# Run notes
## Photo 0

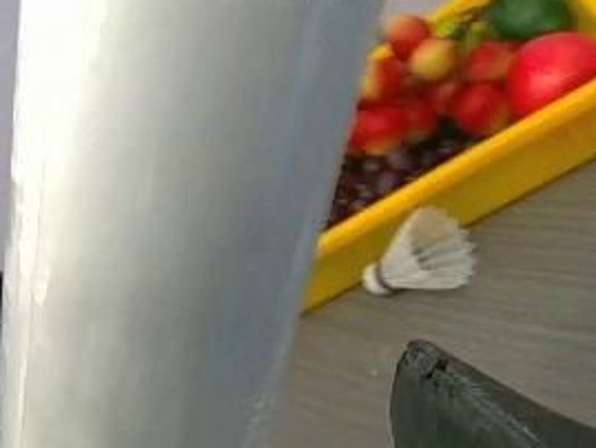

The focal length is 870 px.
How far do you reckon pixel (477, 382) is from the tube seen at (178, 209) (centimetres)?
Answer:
5.5
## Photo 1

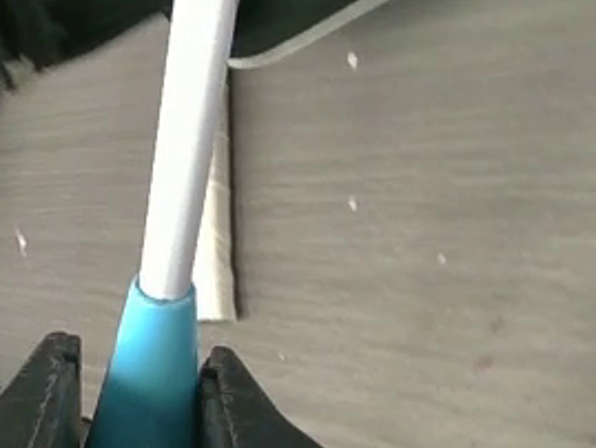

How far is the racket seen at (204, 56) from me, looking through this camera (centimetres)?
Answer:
11.3
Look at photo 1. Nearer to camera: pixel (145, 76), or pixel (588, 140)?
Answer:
pixel (588, 140)
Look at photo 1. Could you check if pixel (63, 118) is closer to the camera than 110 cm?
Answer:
Yep
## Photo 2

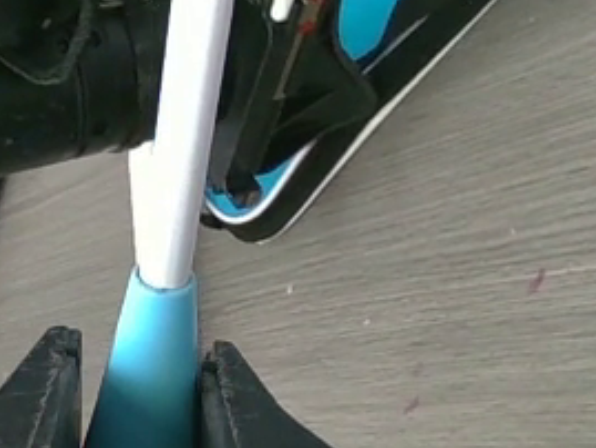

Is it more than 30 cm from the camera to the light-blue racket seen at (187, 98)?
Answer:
Nope
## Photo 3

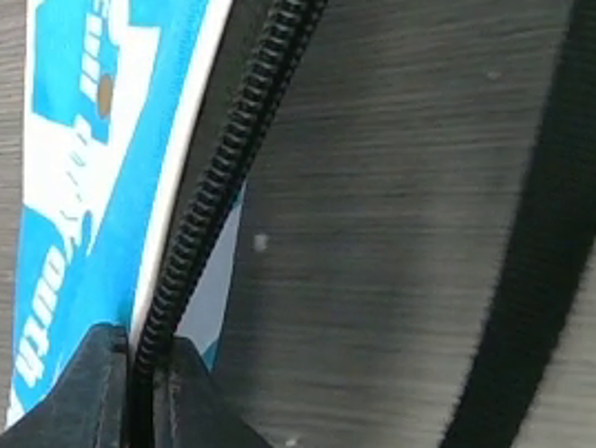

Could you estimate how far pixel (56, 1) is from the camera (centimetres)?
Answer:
23.4
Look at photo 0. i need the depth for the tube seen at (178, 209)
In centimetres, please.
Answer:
14.5
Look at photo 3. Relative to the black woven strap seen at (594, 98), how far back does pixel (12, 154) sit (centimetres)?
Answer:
9.7
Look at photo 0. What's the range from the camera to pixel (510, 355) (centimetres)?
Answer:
57.9
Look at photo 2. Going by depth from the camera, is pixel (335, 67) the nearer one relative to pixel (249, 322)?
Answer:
Yep
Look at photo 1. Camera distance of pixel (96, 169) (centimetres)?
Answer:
50.5
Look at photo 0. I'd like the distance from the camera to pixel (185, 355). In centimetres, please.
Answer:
15.9
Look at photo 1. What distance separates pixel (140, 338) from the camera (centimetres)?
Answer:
12.1
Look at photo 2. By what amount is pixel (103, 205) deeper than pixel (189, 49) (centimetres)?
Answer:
42.9
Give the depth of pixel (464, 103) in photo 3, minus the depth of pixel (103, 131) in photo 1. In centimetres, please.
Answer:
-27.9
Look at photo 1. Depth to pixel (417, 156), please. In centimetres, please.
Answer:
36.1
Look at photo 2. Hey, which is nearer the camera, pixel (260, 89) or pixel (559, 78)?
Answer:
pixel (260, 89)
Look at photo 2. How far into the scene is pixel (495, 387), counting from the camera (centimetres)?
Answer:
34.6
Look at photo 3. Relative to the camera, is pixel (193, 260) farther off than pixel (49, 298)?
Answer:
Nope
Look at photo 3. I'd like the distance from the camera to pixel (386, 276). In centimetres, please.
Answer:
24.1
